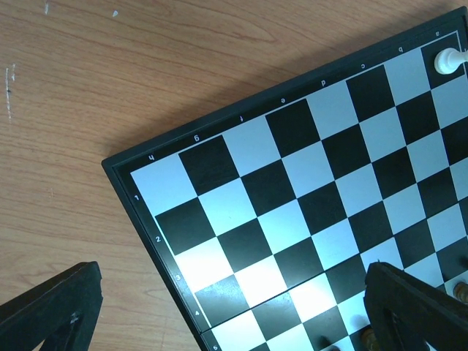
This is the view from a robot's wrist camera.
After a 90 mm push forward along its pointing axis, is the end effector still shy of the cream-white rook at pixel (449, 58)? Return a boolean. true
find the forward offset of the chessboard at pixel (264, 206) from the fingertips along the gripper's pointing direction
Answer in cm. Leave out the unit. 10.3
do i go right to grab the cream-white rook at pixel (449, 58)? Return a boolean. true
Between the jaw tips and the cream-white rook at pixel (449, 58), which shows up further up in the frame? the cream-white rook at pixel (449, 58)
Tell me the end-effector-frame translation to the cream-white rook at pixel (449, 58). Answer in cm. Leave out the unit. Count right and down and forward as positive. [15.3, -6.3, 14.6]
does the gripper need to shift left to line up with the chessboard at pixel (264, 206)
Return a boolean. false
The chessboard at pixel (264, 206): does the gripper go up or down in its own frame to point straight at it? down
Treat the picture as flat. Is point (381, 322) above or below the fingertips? below
